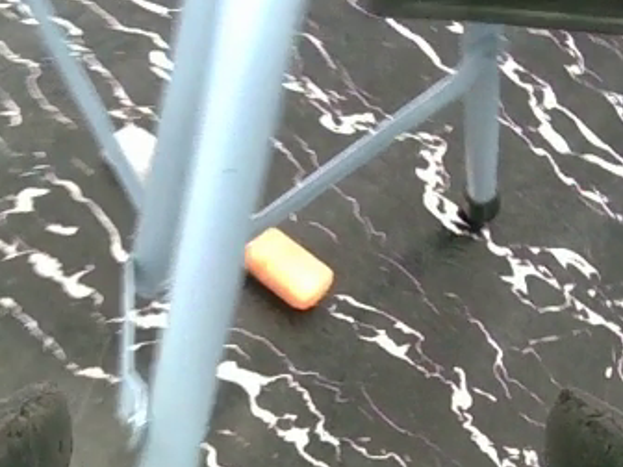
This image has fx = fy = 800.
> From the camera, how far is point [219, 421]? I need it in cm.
From the lens, point [219, 421] is about 31.2 cm away.
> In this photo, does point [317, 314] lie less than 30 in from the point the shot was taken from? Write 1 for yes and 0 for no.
1
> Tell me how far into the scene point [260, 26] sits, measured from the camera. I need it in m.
The camera is separated from point [260, 26] by 0.131 m.
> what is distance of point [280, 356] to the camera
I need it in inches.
Looking through the camera, point [280, 356] is about 13.3 in away.
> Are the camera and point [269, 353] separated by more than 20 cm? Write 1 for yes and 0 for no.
1
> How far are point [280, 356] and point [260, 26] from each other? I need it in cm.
The actual distance between point [280, 356] and point [260, 26] is close to 22.4 cm.
